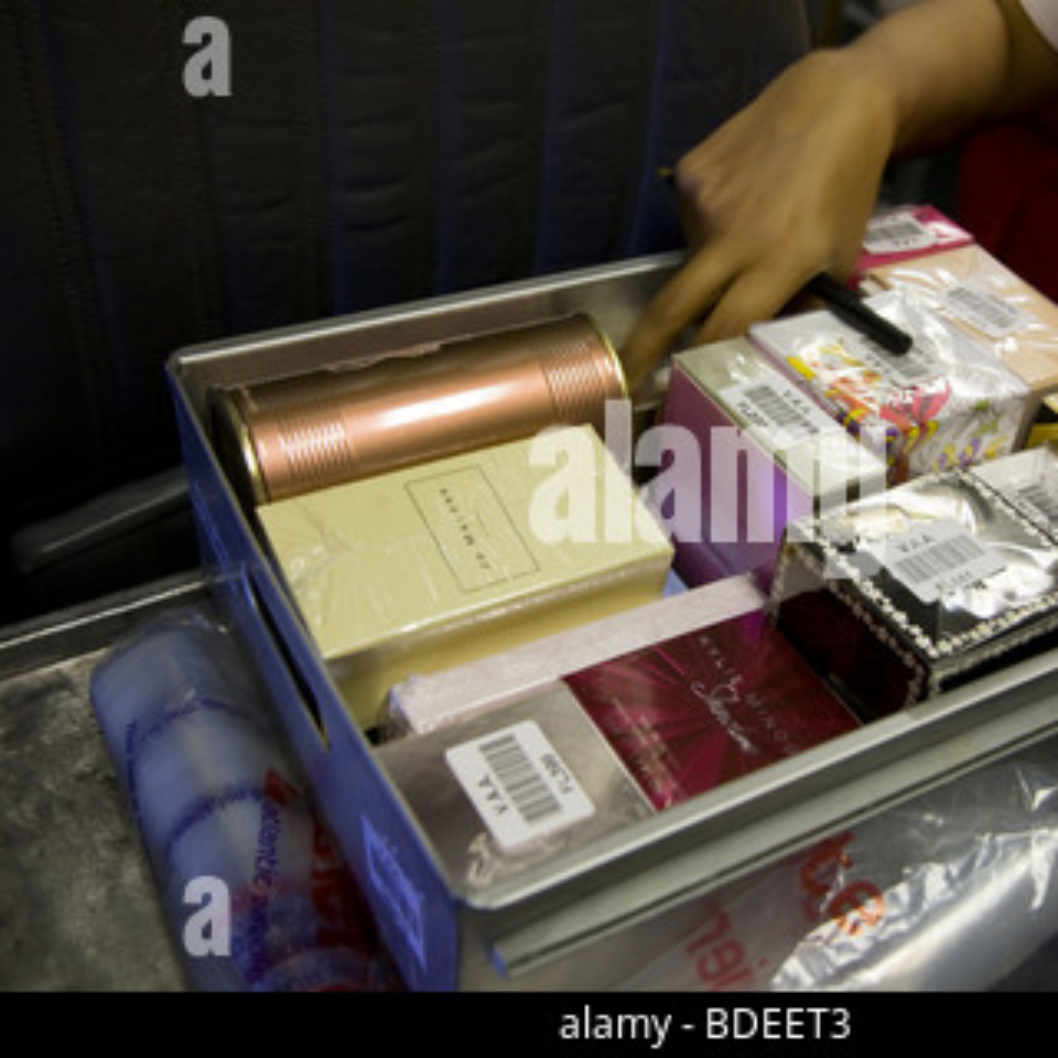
Q: What's the span of the cream colored box at pixel (464, 557) along its longest direction in centimeters? Round it. Spell it out.
A: Thirteen centimetres.
Q: Measure longest side of the rose gold metal tin at pixel (414, 405). (Unit: centimeters) Round it. Spell it out.
A: Sixteen centimetres.
